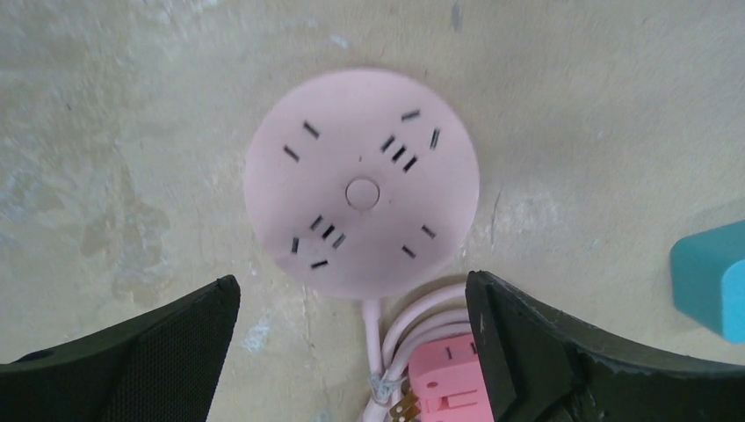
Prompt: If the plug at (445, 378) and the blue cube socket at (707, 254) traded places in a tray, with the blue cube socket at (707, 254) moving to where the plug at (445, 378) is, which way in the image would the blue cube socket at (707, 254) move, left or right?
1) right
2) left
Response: 2)

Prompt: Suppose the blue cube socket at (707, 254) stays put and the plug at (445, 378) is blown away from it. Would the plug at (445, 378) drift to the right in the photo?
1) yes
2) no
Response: 2)

